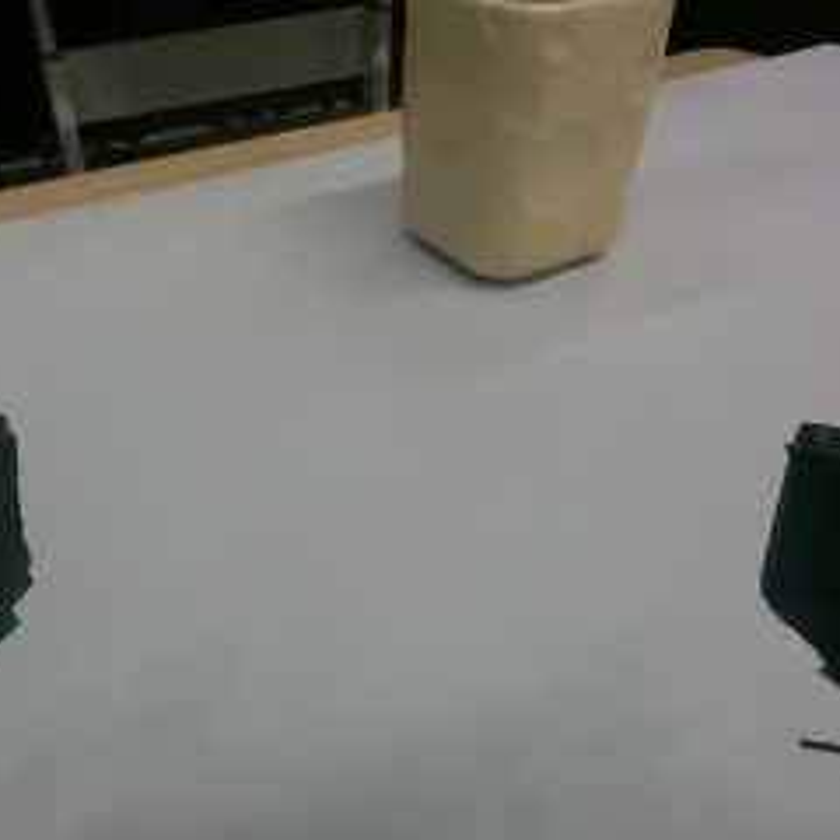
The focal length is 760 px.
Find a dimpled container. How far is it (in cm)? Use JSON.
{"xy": [530, 71], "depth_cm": 27.0}
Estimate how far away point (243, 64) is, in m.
1.71
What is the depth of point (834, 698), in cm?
18.1
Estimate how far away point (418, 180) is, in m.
0.34
